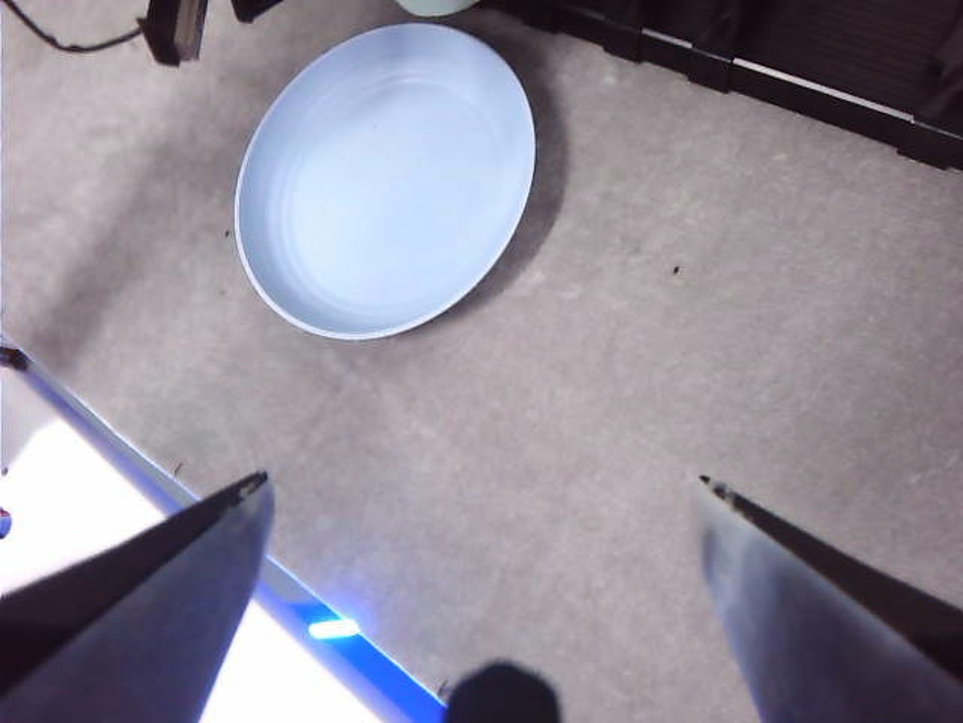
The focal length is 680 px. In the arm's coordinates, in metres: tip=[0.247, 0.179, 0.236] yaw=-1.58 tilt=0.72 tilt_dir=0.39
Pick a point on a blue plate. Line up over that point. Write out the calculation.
Blue plate: at (388, 179)
Spot straight below the gripper: (633, 534)
Error right in the image ≈ -0.141 m
Error up in the image ≈ 0.216 m
Image right, in the arm's axes = (cos(yaw), sin(yaw)) = (cos(-1.58), sin(-1.58)) = (-0.009, -1.000)
Image up, in the arm's axes = (-sin(yaw), cos(yaw)) = (1.000, -0.009)
Move = error right × image right + error up × image up = -0.141 × (-0.009, -1.000) + 0.216 × (1.000, -0.009) = (0.217, 0.139) m
Goal = tip + move = (0.247, 0.179) + (0.217, 0.139) = (0.464, 0.318) m
Length of the move = √(0.217² + 0.139²) = 0.258 m
Lined up before moving (within 0.02 m)? 0.258 ≥ 0.02, so no
